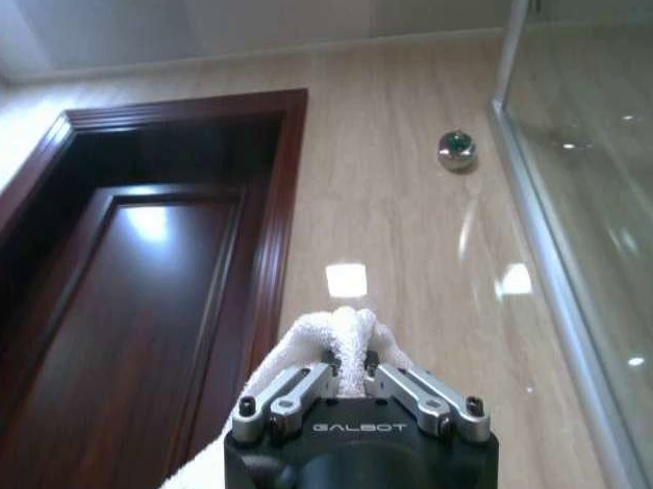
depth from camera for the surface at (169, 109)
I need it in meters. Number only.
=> 1.103
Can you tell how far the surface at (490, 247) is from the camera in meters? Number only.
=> 0.714
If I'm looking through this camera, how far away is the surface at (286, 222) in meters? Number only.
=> 0.796
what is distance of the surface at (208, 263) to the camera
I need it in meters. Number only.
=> 0.913
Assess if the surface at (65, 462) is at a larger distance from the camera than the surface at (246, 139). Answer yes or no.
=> no
